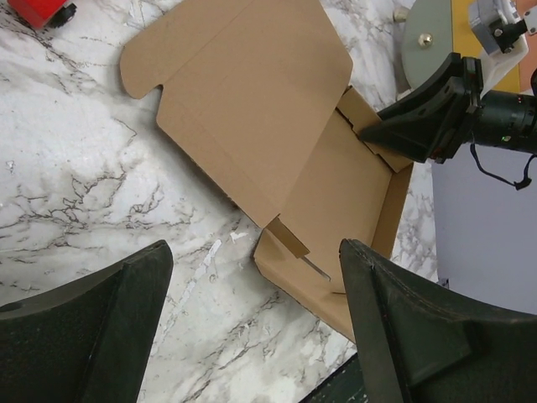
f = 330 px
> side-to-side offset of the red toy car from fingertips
Just about 99 millimetres to the left.
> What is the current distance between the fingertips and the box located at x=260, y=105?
About 160 millimetres.
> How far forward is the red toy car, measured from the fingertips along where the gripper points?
Approx. 86 millimetres.
